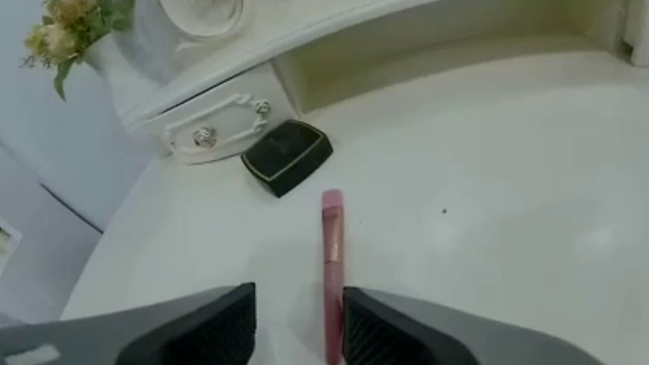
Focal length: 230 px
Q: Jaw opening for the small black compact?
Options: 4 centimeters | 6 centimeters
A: 6 centimeters
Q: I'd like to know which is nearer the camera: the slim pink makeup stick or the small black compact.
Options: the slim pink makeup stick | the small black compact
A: the slim pink makeup stick
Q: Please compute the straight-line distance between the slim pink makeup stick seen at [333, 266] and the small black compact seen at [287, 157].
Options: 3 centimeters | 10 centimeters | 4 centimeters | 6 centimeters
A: 10 centimeters
